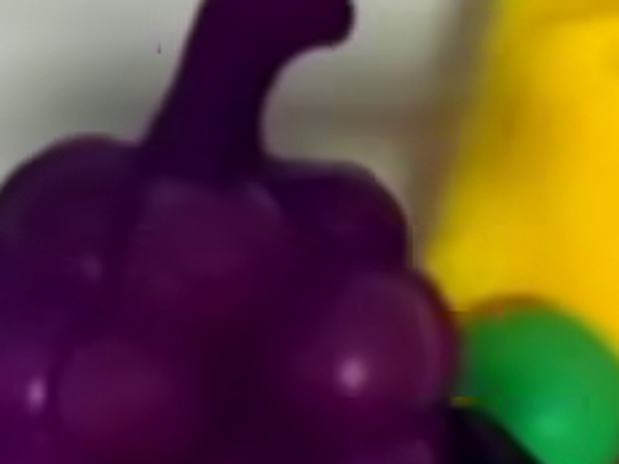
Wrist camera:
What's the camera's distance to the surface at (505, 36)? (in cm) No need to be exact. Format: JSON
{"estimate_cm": 28}
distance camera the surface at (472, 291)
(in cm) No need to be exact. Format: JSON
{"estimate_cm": 35}
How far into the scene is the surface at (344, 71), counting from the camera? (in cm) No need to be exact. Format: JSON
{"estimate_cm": 36}
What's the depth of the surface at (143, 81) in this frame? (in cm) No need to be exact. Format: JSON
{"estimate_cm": 36}
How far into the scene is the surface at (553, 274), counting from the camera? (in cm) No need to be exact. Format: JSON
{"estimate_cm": 35}
